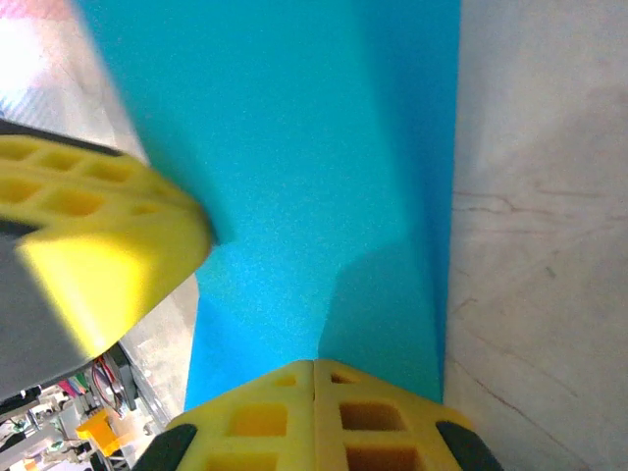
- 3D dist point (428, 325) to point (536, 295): 0.018 metres
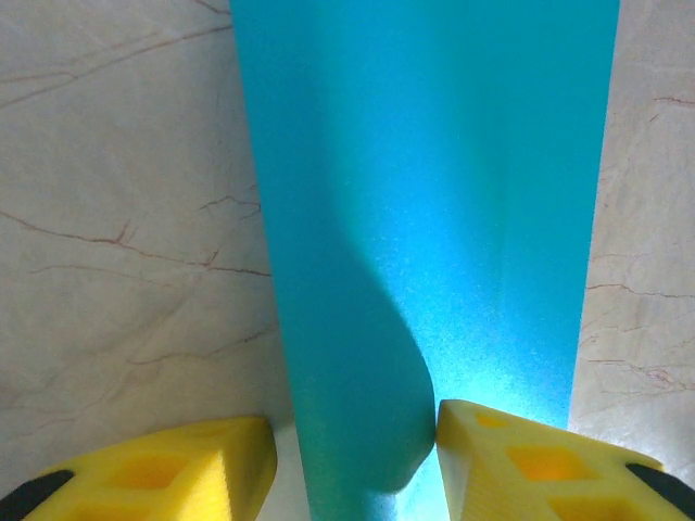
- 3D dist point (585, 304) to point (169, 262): 0.109 metres
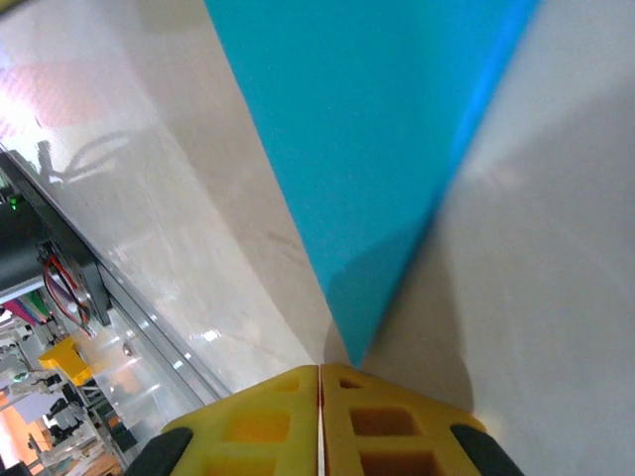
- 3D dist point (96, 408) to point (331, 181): 3.087 metres
